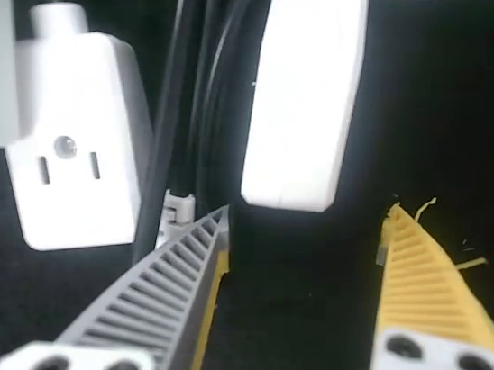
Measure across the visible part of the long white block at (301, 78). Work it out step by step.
True size ≈ 2.0 cm
Endpoints: (257, 72), (357, 87)
Apparent size = sqrt((357 - 257)^2 + (87 - 72)^2) = 101 px
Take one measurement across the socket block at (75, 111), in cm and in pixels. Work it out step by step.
True size ≈ 4.8 cm
Endpoints: (69, 36), (87, 246)
Apparent size = sqrt((87 - 69)^2 + (246 - 36)^2) = 211 px
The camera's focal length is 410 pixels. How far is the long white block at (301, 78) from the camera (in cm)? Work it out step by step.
Distance = focal length * true size / apparent size = 410 * 2.0 / 101 = 8.1 cm
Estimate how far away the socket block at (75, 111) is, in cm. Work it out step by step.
Distance = focal length * true size / apparent size = 410 * 4.8 / 211 = 9.3 cm
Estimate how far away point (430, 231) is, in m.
0.12
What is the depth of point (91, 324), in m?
0.08
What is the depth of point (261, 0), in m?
0.10
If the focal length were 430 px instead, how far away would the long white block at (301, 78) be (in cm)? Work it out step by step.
Distance = focal length * true size / apparent size = 430 * 2.0 / 101 = 8.5 cm
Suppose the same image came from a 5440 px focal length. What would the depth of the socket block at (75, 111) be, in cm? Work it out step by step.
Distance = focal length * true size / apparent size = 5440 * 4.8 / 211 = 123.8 cm
